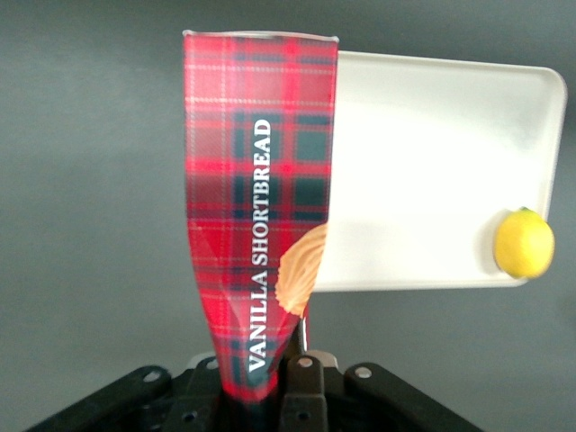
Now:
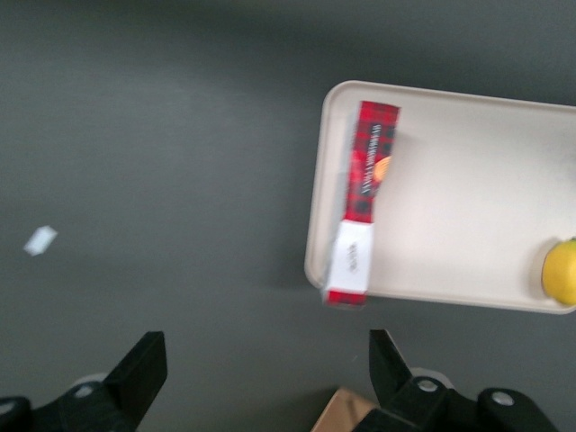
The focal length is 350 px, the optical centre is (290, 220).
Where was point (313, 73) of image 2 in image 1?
hidden
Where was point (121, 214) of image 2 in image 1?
[4, 230]
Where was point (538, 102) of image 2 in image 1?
[480, 61]
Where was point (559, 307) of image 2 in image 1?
[510, 279]
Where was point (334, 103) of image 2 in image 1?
hidden
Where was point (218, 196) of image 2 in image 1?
[127, 197]
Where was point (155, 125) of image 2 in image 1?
[32, 115]
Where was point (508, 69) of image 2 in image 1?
[447, 26]
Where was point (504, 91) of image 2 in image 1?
[444, 51]
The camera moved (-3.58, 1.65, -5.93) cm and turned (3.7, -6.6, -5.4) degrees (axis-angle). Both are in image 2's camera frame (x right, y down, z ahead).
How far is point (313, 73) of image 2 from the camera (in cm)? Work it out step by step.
Same point in image 1: hidden, so can't triangulate
Depth ~ 43.6 cm
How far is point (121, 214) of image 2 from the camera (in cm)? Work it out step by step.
Same point in image 1: (4, 230)
Lens distortion: small
With the camera's turn undone = (4, 230) rotated by (-3.7, 6.6, 5.4) degrees = (65, 228)
Disparity in x = 65 - 121 = -56 px
Pixels from centre = 65 - 290 = -225 px
Depth = (focal length * move right - pixels from centre * move ahead) / disparity = (350 * (-3.58) - (-225) * (-5.93)) / (-56) = (-1253 - 1334.25) / (-56) = -2587.25 / (-56) = 46.2 cm
